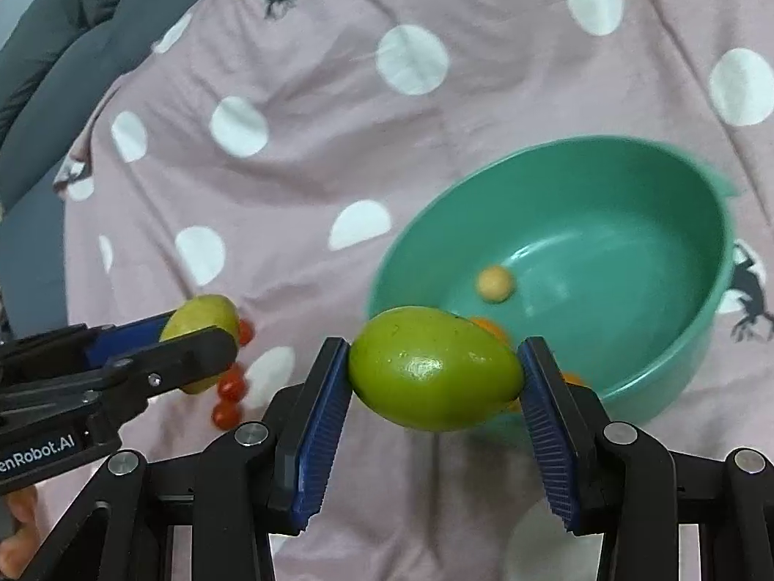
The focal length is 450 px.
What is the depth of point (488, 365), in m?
0.11
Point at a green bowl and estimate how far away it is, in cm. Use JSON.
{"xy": [612, 233], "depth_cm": 30.6}
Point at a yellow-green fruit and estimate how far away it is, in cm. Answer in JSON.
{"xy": [424, 369], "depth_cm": 10.3}
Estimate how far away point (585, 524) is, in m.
0.06
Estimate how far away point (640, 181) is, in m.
0.27
